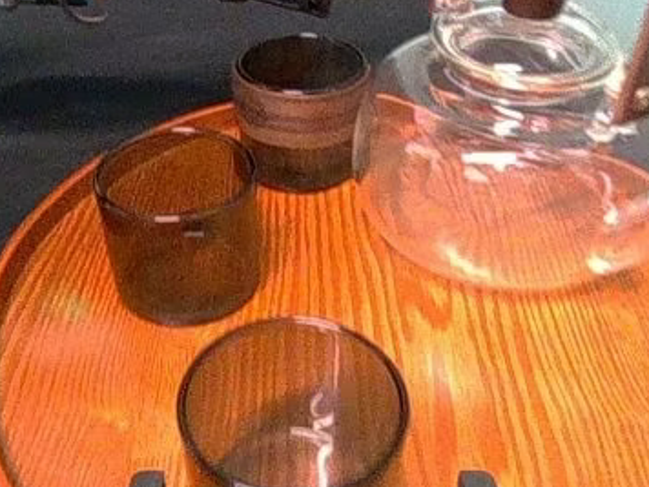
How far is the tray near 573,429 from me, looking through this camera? 267 mm
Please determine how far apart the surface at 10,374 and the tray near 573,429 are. 220 mm
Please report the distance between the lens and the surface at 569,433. 266 mm
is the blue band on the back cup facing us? The band is brown, not blue.
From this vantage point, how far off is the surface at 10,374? 281 mm
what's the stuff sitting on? A round, orange-brown wooden tray with visible grain and a raised rim.
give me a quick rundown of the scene Three dark tinted cups and a clear glass pot sit on a round wood-grain tray. One of the cups has a brown band around it, and the pot is at the right. The background behind the tray is mostly dark.
